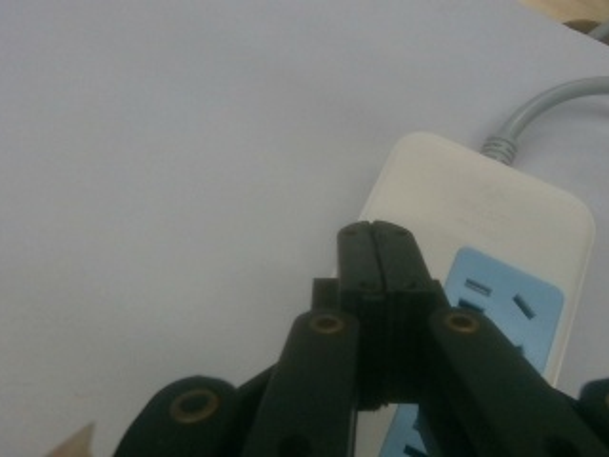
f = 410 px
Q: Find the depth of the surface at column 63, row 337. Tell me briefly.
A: About 0.145 meters.
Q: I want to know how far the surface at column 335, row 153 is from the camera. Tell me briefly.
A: Roughly 0.169 meters from the viewpoint.
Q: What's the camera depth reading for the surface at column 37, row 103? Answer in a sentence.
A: I'd say 0.176 meters.
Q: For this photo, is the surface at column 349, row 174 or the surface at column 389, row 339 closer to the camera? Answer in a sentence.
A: The surface at column 389, row 339 is closer.
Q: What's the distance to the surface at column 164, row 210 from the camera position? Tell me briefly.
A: 0.161 meters from the camera.
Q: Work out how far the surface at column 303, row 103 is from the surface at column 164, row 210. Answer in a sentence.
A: The distance is about 0.072 meters.
